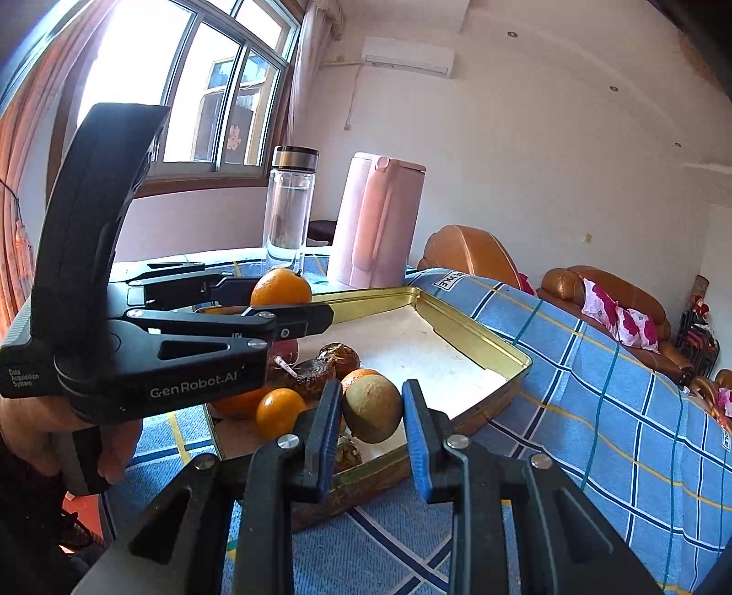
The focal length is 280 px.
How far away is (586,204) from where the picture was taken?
1975mm

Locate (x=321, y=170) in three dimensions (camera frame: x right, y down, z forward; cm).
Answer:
(-42.7, -130.0, 227.7)

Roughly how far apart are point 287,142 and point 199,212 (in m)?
1.048

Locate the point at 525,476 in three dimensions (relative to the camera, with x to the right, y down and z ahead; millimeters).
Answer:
(44, 46, 61)

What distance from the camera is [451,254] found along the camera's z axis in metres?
1.439

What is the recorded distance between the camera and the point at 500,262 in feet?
4.074

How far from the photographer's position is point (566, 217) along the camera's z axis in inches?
81.99

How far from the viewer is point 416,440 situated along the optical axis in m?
0.085

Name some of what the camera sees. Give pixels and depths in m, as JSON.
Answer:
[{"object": "small brownish-green fruit", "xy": [373, 406], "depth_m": 0.106}]

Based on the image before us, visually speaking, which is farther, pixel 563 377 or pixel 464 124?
pixel 464 124

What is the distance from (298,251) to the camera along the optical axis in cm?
38.2

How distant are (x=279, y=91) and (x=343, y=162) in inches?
34.73

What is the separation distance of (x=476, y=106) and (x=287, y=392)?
2.687 meters

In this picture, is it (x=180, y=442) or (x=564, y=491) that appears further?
(x=180, y=442)

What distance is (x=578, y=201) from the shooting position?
1.984 m

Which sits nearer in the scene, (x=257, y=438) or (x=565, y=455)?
(x=257, y=438)

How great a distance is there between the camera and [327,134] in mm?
2118

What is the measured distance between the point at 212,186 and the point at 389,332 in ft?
4.948
